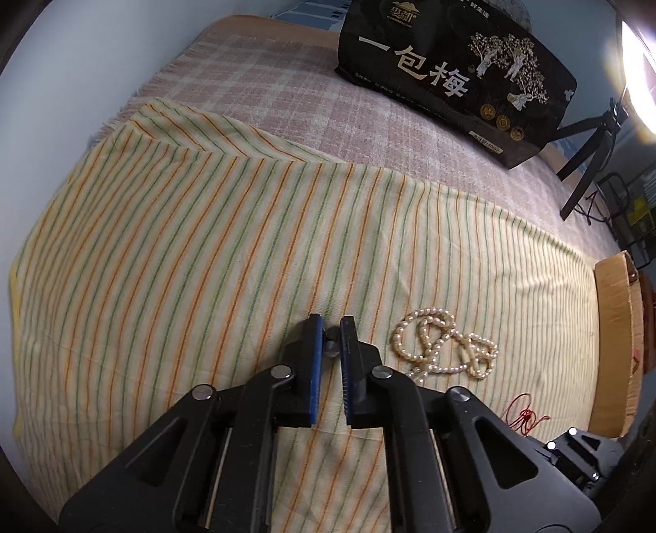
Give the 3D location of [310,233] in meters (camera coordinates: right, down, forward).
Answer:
(-0.010, -0.014, 0.135)

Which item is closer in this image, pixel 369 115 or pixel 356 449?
pixel 356 449

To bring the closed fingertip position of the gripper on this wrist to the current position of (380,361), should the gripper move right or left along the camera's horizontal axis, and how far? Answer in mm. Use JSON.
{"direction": "right", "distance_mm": 20}

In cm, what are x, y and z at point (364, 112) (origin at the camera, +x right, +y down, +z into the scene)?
(3.0, -12.4, 18.7)

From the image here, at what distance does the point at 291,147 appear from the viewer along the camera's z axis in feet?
0.499

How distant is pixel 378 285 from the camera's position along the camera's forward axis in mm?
135

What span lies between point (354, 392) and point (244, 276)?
7.6 cm

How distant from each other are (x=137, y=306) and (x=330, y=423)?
0.113 m

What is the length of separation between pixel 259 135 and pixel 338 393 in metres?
0.161

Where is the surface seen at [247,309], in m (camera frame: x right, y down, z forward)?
(-0.039, 0.024, 0.115)

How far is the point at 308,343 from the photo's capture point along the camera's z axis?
93mm

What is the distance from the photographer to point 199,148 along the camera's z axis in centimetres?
13.8

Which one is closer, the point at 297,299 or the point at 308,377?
the point at 308,377

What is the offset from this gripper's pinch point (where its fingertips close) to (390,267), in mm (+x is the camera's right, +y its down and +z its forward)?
(35, -30, 9)

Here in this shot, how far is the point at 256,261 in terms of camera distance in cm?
12.3

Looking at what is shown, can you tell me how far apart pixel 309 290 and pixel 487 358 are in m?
0.127

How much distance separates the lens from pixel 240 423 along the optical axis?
0.172 ft

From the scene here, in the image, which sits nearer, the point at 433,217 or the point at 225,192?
the point at 225,192

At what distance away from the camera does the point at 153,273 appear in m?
0.108

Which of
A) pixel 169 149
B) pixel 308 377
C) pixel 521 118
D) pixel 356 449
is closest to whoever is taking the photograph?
pixel 308 377

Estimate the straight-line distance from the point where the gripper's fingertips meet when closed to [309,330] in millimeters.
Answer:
29

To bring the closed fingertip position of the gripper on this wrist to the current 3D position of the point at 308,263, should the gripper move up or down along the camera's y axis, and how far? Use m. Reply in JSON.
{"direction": "up", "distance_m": 0.032}

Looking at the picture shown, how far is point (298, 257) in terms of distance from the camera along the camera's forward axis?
0.424ft

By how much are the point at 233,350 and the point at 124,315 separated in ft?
0.209

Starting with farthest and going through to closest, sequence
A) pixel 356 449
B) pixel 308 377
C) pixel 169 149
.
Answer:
1. pixel 169 149
2. pixel 356 449
3. pixel 308 377

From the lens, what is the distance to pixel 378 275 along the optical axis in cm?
13.6

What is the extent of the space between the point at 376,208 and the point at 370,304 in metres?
0.058
